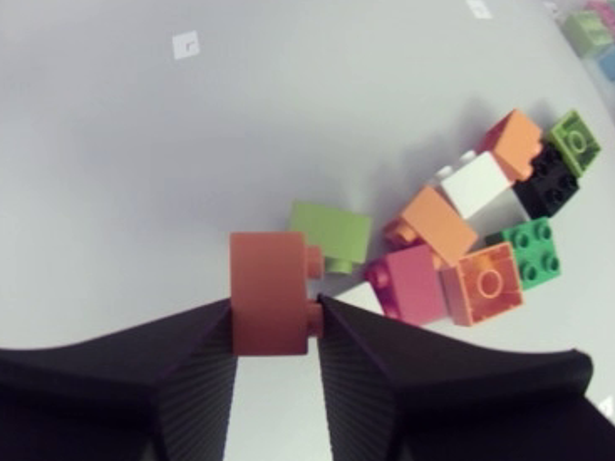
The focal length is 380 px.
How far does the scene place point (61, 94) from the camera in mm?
186

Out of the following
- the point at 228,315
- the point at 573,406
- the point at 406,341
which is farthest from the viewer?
the point at 228,315

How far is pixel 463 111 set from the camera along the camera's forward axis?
0.648 ft

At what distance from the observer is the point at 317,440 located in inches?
6.40

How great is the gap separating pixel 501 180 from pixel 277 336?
125 mm

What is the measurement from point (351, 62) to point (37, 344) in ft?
0.77

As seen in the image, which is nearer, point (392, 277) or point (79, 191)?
point (392, 277)

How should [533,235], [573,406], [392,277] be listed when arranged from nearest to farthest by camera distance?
[573,406]
[392,277]
[533,235]

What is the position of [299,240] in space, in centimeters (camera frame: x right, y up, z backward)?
(-0.2, -0.2, -9.4)

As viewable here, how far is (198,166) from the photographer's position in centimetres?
18.3

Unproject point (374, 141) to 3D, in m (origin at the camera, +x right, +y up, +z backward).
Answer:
(0.035, 0.045, -0.190)

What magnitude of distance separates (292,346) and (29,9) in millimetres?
306

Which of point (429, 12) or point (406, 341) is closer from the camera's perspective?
point (406, 341)

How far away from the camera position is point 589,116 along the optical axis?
205 mm

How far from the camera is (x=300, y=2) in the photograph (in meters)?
0.20

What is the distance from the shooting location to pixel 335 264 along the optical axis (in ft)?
0.49

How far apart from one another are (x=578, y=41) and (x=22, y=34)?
16.34 inches

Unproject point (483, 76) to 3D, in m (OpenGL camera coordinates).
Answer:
(0.110, 0.093, -0.203)

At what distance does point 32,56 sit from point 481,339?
1.071 ft

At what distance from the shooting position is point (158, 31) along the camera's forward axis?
7.73 inches

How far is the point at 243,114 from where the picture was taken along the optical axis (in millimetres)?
189

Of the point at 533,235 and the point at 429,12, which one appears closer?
the point at 533,235

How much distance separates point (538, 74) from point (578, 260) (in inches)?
4.89
